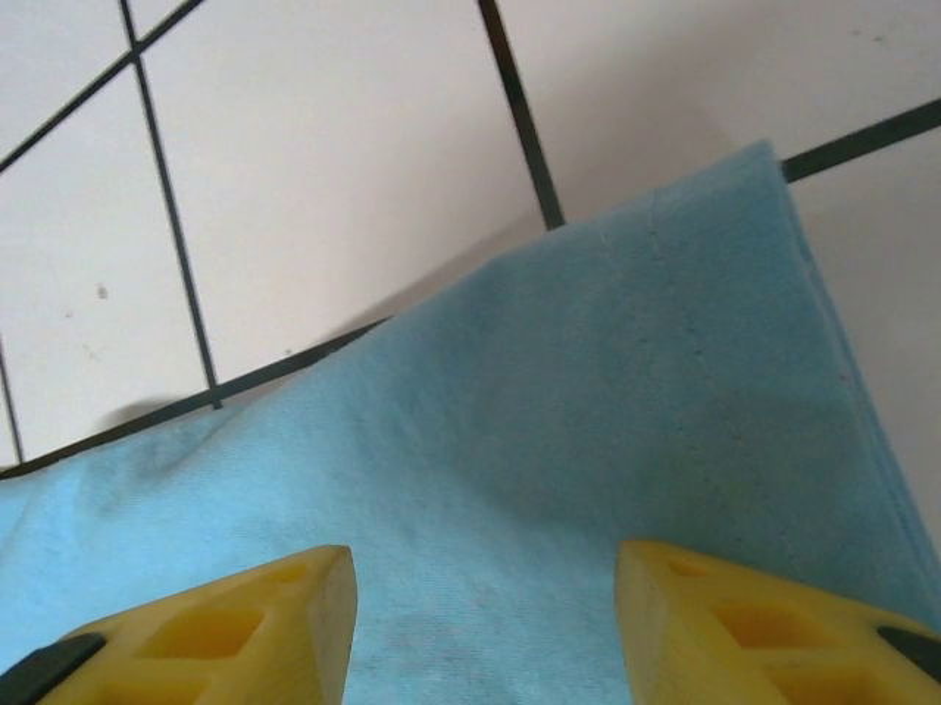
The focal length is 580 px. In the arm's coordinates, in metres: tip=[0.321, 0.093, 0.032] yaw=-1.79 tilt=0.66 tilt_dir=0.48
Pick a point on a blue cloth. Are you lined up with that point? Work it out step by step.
Blue cloth: pixel (641, 375)
Spot straight below the gripper: (524, 543)
Gap right in the picture ~ 0.023 m
Gap up in the picture ~ 0.031 m
Picture right, in the arm's axes = (cos(yaw), sin(yaw)) = (cos(-1.79), sin(-1.79)) = (-0.217, -0.976)
Picture up, in the arm's axes = (-sin(yaw), cos(yaw)) = (0.976, -0.217)
Move = gap right * picture right + gap up * picture up = 0.023 * (-0.217, -0.976) + 0.031 * (0.976, -0.217) = (0.025, -0.029) m
Goal = tip + move = (0.321, 0.093) + (0.025, -0.029) = (0.346, 0.064) m
Length of the move = sqrt(0.025**2 + (-0.029)**2) = 0.038 m
Lined up (within 0.02 m)? 0.038 >= 0.02, so no
